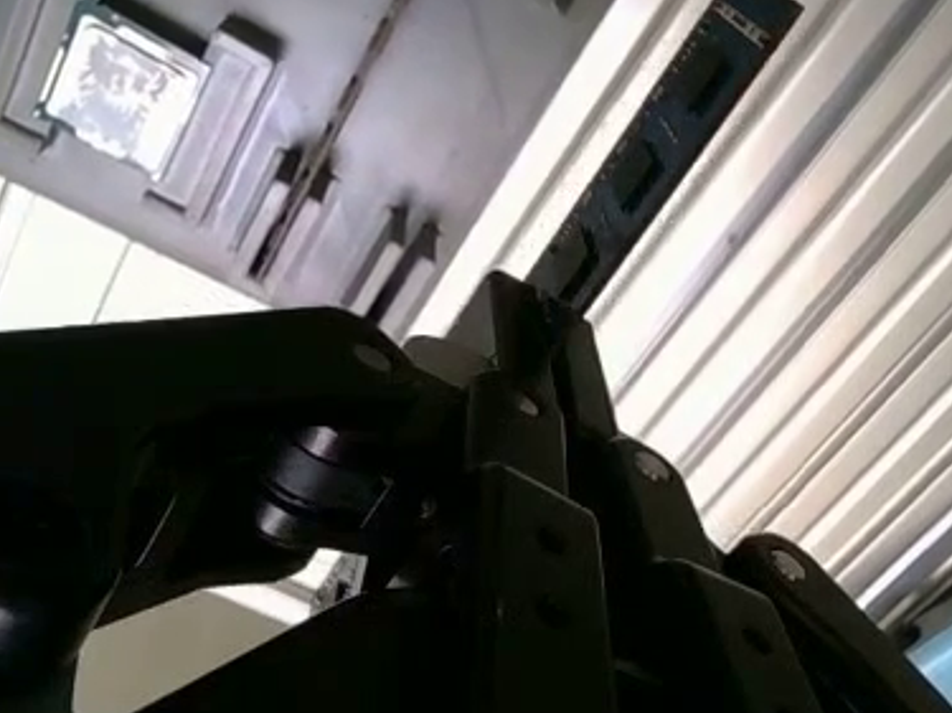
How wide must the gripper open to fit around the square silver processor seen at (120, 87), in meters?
Roughly 0.037 m.
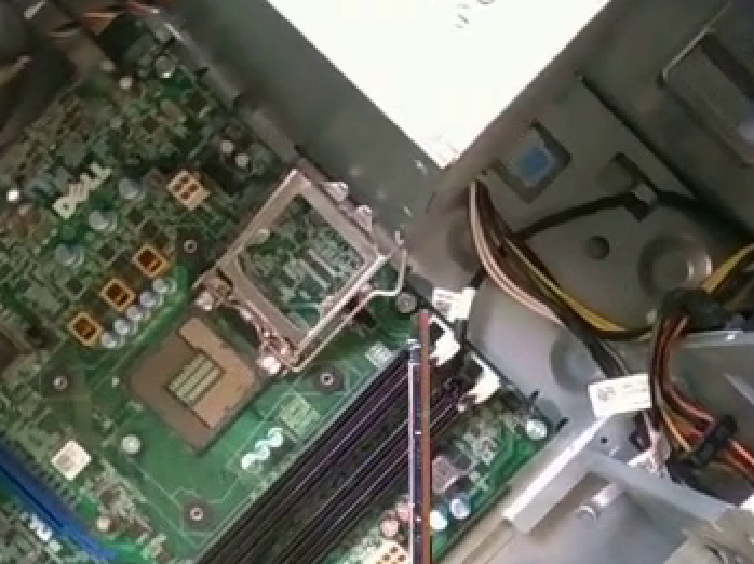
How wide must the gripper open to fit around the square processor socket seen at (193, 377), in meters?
Roughly 0.042 m.
